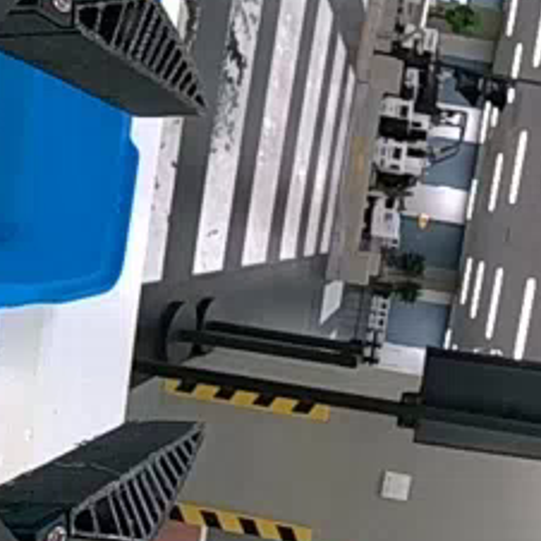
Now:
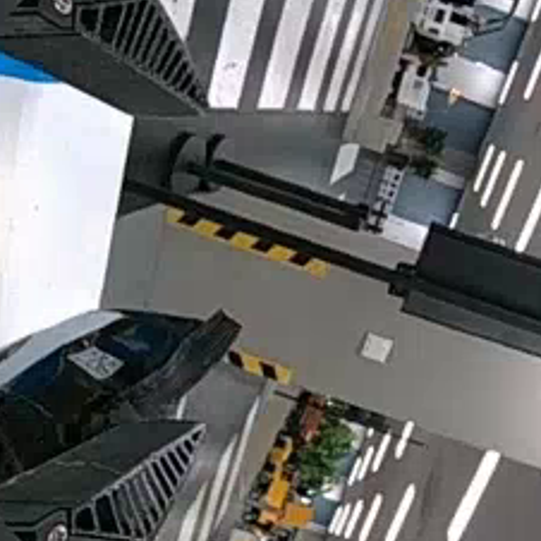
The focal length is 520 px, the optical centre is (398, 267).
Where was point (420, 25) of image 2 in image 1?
[380, 163]
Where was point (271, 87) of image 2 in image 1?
[252, 244]
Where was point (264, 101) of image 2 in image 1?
[247, 258]
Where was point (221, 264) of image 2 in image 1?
[225, 427]
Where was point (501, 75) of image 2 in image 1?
[464, 193]
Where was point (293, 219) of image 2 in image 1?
[289, 367]
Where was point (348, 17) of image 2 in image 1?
[314, 169]
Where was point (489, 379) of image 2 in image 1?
[519, 498]
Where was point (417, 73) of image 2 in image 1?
[386, 205]
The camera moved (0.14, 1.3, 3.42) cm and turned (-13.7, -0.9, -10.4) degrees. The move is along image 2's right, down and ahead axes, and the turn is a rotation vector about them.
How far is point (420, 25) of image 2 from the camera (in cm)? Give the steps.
Same point in image 1: (380, 163)
Lens distortion: small
With the camera's turn undone = (380, 163) rotated by (13.7, 0.9, 10.4) degrees = (420, 24)
Parallax in y = 24 − 25 = -1 px, too small to triangulate
Depth ≈ 801.8 cm
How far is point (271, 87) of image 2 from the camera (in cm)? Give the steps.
Same point in image 1: (252, 244)
Lens distortion: small
With the camera's turn undone = (252, 244) rotated by (13.7, 0.9, 10.4) degrees = (273, 90)
Parallax in y = 90 − 87 = 3 px, too small to triangulate
Depth ≈ 316.9 cm
